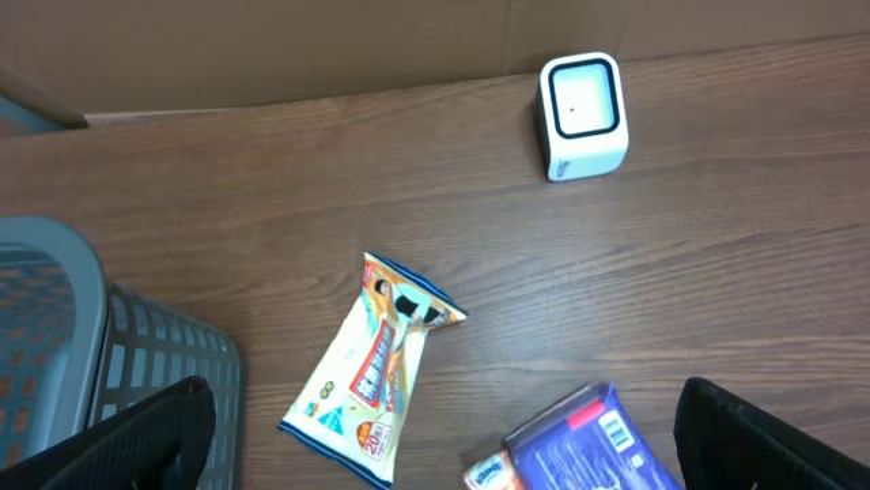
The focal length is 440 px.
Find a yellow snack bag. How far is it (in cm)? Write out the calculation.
Location: (348, 409)
Opposite edges: (333, 458), (423, 279)
Apparent span = √((423 - 333)² + (458 - 279)²) = 200 px
True span ≈ 20.8 cm
Depth = focal length · true span / apparent span = 440 · 20.8 / 200 = 45.8 cm
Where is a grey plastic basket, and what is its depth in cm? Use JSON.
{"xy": [98, 346], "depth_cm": 24.8}
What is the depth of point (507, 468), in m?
0.44
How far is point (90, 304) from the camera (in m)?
0.25
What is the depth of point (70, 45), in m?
0.55
